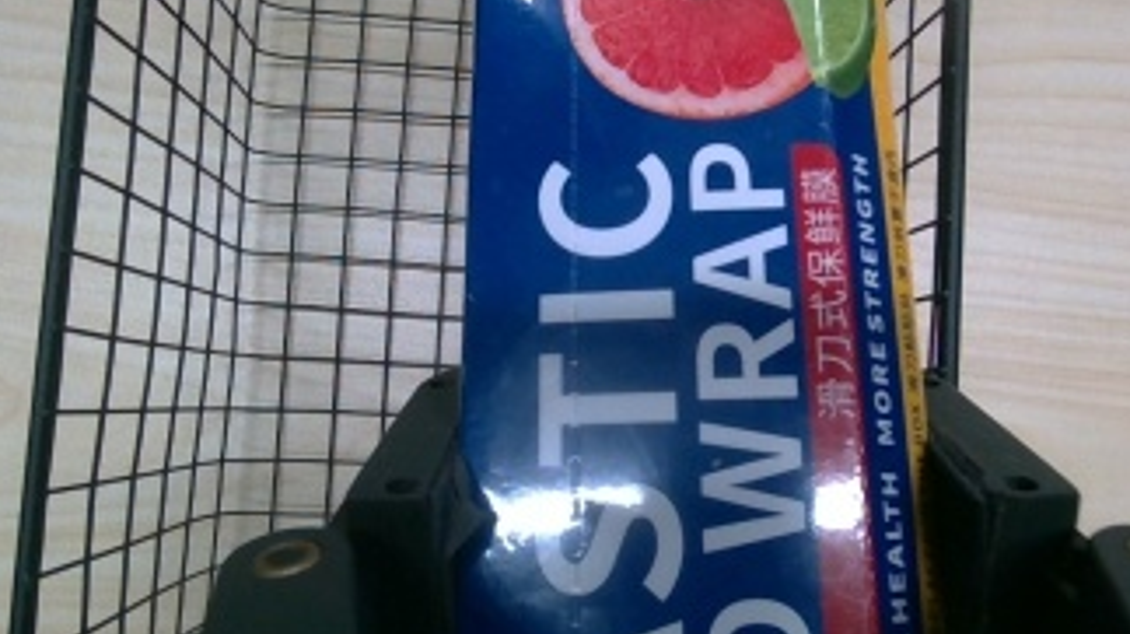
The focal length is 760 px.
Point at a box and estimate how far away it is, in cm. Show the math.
Location: (694, 607)
Opposite edges: (467, 371), (918, 371)
Size in the image = 918 - 467 = 451 px
Actual size ≈ 4.9 cm
Distance from the camera = focal length · actual size / size in the image = 760 · 4.9 / 451 = 8.3 cm
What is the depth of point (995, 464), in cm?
7.6
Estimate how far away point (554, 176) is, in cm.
8.6
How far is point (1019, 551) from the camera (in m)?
0.071
